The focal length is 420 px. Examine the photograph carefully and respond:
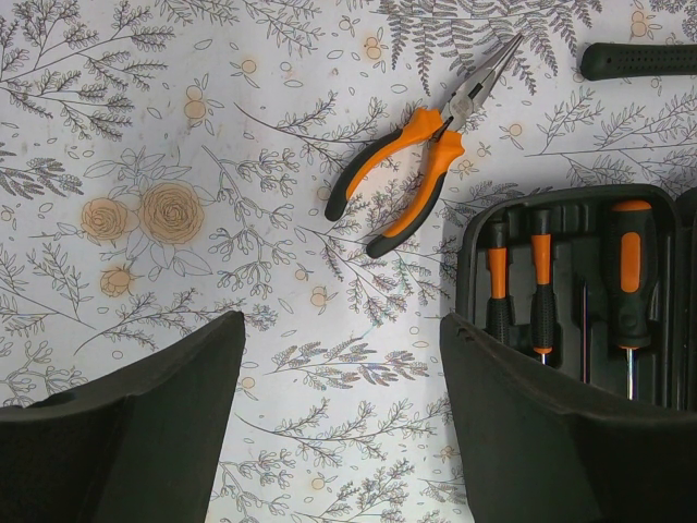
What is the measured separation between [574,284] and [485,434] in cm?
20.9

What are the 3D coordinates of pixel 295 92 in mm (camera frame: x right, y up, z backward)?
(-35, 109, -263)

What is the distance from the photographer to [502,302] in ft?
0.871

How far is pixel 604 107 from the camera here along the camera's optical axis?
0.285m

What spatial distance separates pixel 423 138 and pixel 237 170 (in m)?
0.116

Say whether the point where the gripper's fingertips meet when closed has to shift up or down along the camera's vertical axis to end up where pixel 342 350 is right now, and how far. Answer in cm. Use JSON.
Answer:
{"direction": "down", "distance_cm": 3.8}

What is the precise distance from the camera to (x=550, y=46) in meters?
0.276

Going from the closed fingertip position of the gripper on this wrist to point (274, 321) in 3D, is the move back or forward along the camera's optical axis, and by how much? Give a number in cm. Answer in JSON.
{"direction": "forward", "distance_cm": 13.1}

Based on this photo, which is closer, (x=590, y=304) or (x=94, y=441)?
(x=94, y=441)

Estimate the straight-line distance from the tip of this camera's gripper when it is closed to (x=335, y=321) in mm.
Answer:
136

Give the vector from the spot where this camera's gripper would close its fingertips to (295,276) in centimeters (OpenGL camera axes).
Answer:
(-3.3, 1.3, -12.8)

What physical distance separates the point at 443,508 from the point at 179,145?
1.024ft

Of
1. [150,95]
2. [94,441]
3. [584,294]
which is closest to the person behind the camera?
[94,441]

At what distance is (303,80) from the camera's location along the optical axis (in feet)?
0.860

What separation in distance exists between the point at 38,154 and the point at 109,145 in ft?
0.136

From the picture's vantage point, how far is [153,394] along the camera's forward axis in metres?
0.080

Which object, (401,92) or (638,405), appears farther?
(401,92)

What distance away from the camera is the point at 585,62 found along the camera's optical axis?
27.2 cm

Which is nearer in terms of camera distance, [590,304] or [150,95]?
[150,95]

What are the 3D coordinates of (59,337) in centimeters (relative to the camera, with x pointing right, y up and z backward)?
(-18.6, -4.5, -26.6)

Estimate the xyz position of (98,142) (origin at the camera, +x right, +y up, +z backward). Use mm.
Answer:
(-153, 76, -254)

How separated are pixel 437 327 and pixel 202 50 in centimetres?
23.2

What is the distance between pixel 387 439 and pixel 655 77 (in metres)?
0.311

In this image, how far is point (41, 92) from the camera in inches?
9.74

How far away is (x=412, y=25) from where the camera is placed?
265 mm

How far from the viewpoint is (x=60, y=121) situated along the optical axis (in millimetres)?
250

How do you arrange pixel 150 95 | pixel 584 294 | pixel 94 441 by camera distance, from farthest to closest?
pixel 584 294 > pixel 150 95 > pixel 94 441
